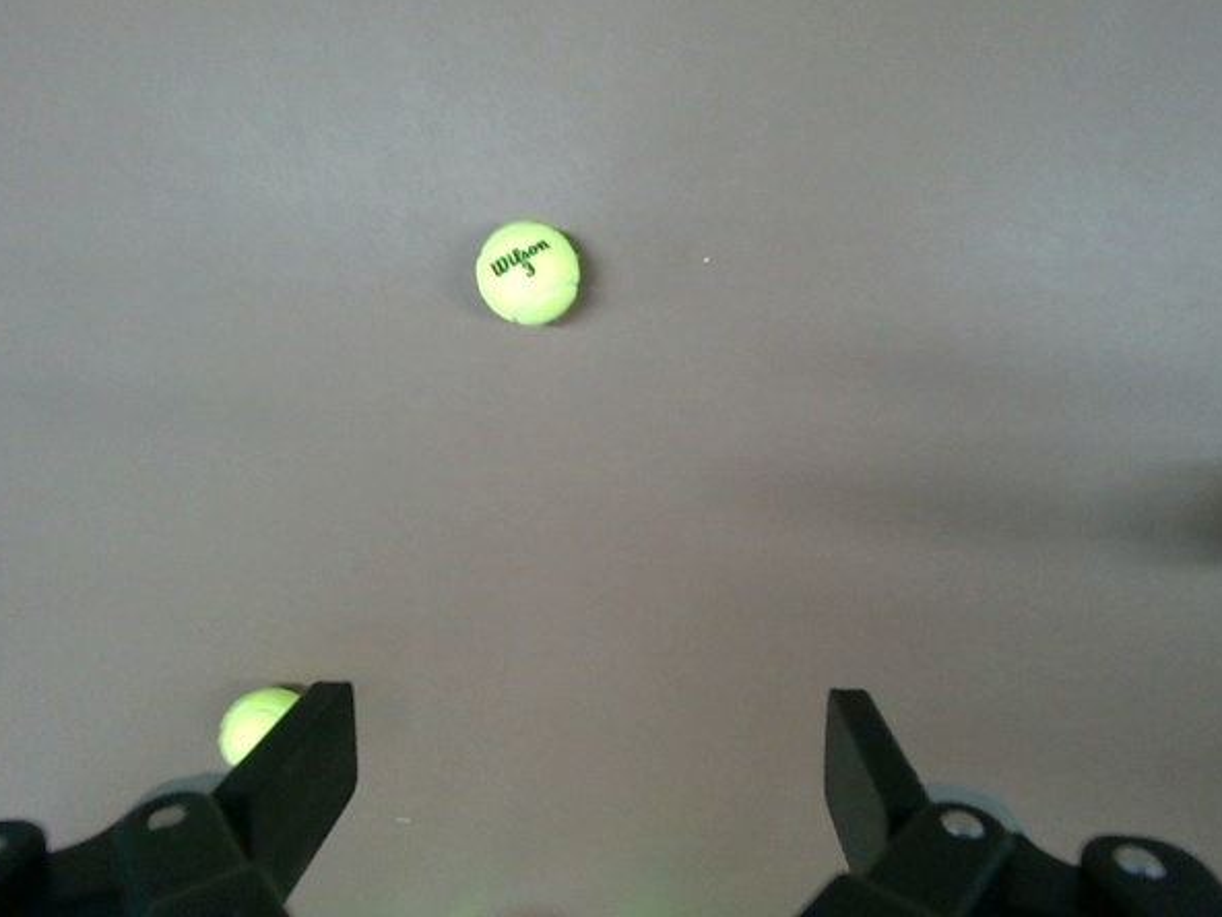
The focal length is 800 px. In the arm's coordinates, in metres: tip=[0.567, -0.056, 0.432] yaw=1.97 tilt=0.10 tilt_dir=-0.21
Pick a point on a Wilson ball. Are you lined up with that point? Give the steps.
Wilson ball: pixel (531, 271)
Where the gripper would land: (662, 413)
Error right in the image ~ -0.082 m
Error up in the image ~ 0.104 m
Image right, in the arm's axes = (cos(yaw), sin(yaw)) = (cos(1.97), sin(1.97)) = (-0.389, 0.921)
Image up, in the arm's axes = (-sin(yaw), cos(yaw)) = (-0.921, -0.389)
Move = error right * image right + error up * image up = -0.082 * (-0.389, 0.921) + 0.104 * (-0.921, -0.389) = (-0.064, -0.116) m
Goal = tip + move = (0.567, -0.056) + (-0.064, -0.116) = (0.503, -0.172) m
Distance to move = sqrt((-0.064)**2 + (-0.116)**2) = 0.132 m
Lined up (within 0.02 m)? 0.132 >= 0.02, so no
